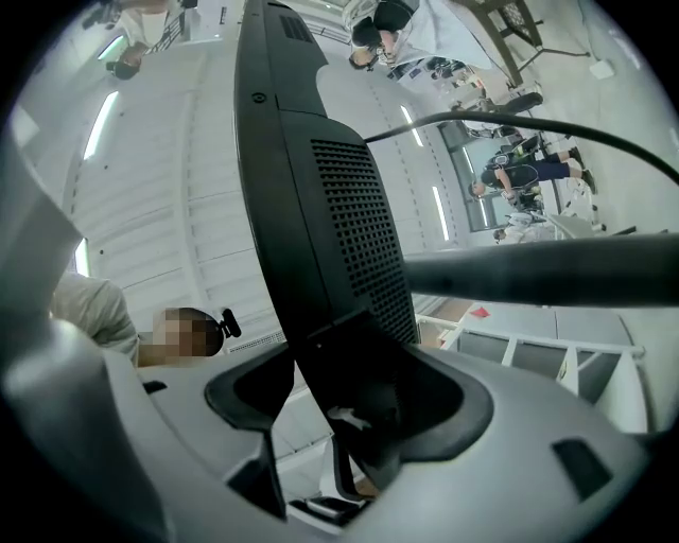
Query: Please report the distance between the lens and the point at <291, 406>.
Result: about 864 mm
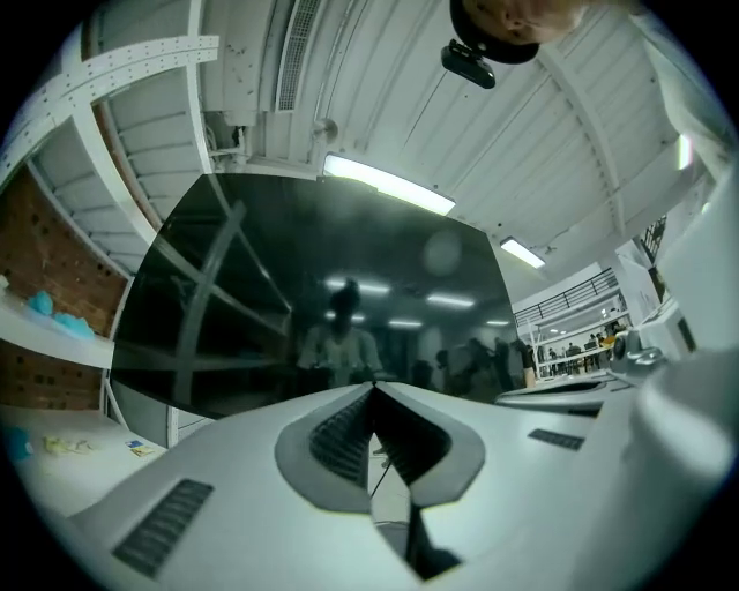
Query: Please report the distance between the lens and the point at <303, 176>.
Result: about 1263 mm
